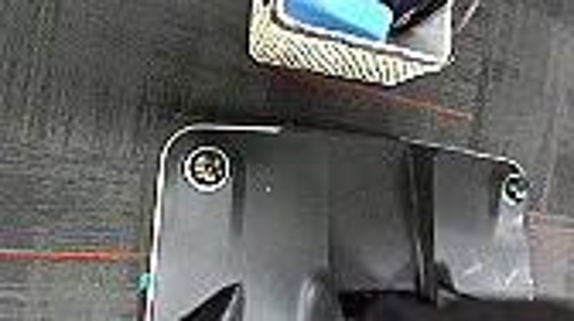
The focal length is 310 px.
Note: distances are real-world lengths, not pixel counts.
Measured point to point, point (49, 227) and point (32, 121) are 19.6cm apart.
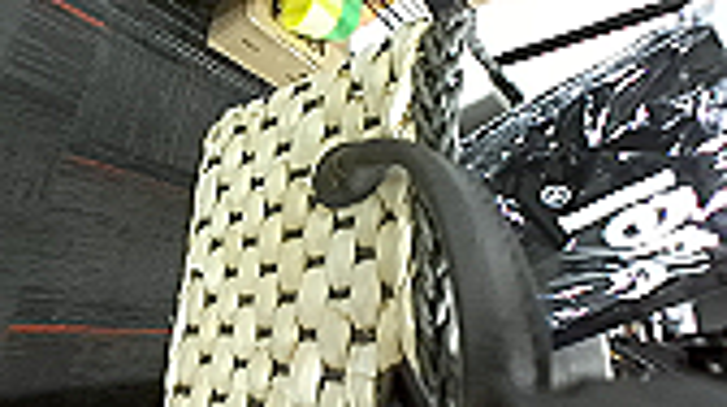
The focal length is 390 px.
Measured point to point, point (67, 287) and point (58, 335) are 8.9cm apart.
